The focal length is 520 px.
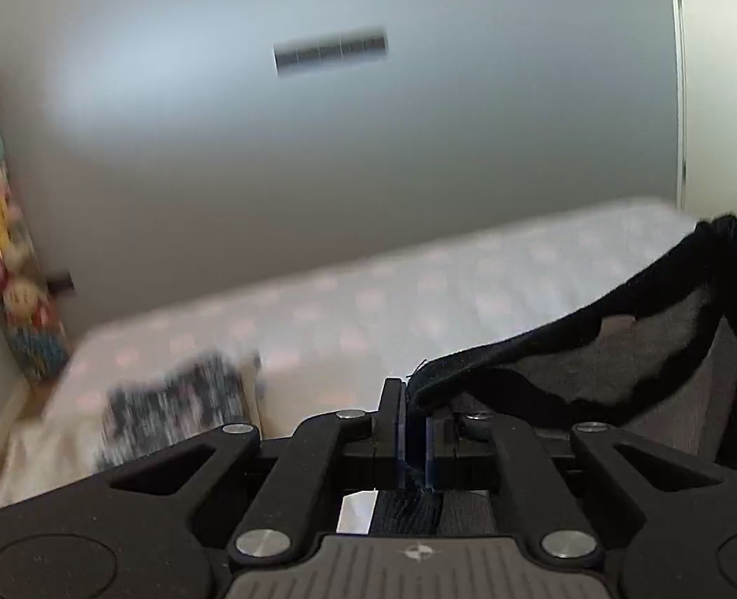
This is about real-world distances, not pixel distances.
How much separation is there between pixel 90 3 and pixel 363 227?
1.462m

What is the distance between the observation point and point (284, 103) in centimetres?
186.5

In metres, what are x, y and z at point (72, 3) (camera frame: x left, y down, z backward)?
(1.182, -1.109, -1.538)

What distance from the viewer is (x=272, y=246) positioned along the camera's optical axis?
207.5cm

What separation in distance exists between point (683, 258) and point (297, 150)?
189.1 centimetres

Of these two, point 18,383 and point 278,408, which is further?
point 18,383

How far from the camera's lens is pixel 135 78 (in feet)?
5.634

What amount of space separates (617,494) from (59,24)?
87.86 inches

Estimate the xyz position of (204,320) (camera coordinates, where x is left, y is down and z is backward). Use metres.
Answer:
(0.406, 0.055, -1.242)

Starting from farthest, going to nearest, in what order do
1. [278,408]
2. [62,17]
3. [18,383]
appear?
[18,383]
[62,17]
[278,408]

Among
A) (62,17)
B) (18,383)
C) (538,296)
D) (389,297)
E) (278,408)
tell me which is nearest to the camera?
(278,408)

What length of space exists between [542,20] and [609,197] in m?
0.902

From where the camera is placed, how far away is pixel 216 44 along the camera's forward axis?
68.04 inches

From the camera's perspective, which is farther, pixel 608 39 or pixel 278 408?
pixel 608 39

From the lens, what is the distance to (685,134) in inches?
85.39

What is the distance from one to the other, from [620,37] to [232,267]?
2006mm

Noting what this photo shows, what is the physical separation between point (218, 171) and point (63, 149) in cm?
67.2

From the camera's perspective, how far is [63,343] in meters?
1.960

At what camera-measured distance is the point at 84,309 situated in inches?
80.67

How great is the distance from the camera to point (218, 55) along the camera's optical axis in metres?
1.748

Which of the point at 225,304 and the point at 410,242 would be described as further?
the point at 410,242

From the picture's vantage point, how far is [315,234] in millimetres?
2082

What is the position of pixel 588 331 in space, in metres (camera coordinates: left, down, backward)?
(-0.077, 0.012, -0.172)
